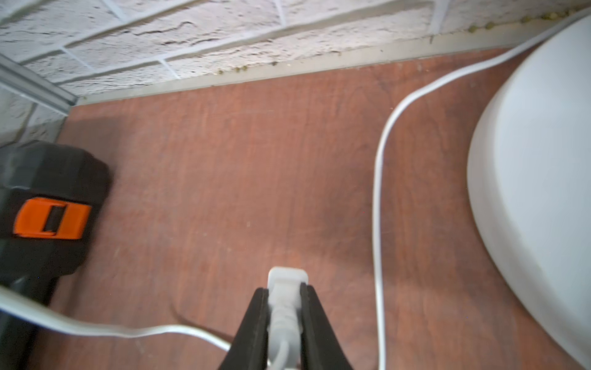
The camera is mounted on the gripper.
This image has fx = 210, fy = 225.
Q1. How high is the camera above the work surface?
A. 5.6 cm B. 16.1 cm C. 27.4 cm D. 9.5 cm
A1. B

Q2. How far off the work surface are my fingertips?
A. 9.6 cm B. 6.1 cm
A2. B

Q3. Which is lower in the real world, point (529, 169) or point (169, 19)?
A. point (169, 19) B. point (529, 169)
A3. B

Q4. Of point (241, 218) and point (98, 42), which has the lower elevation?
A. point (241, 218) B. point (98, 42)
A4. A

